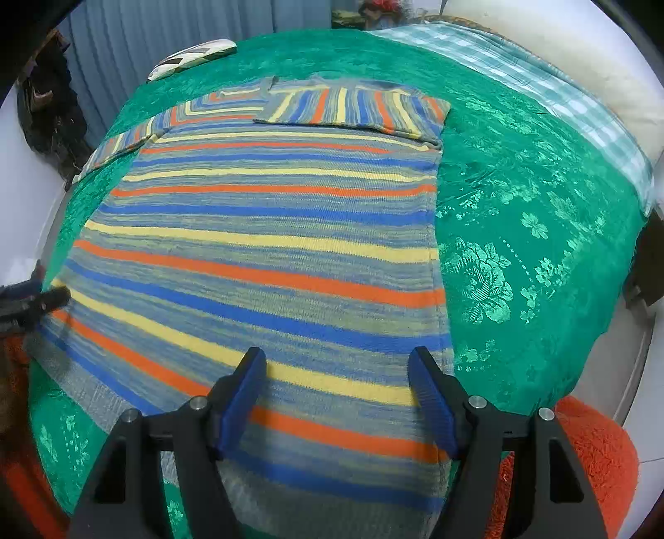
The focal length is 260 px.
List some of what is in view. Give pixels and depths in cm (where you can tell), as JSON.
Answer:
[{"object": "green bedspread", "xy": [519, 207], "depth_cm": 16.5}, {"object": "white pillow", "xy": [191, 56]}, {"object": "striped sweater", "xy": [266, 257], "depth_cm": 14.6}]

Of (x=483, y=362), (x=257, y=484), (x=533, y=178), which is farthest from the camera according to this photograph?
(x=533, y=178)

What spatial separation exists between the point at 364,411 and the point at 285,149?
0.216 m

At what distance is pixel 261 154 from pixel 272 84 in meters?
0.236

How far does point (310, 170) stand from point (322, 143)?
0.049 meters

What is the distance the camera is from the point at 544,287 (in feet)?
0.413

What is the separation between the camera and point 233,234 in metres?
0.157

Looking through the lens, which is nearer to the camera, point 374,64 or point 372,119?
point 372,119

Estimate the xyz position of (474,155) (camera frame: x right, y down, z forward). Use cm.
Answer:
(14.4, -12.6, 20.8)

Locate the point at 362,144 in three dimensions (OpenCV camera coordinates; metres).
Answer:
(0.027, -0.125, 0.211)

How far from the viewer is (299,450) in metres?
0.092

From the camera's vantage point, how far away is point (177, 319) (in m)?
0.127

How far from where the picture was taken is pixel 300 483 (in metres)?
0.084

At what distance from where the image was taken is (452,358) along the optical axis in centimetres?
10.7

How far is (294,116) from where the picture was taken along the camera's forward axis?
248mm

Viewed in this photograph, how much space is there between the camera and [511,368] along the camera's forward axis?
0.103 m

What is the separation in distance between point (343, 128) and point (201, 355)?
244 mm

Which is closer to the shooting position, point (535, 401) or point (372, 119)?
point (535, 401)
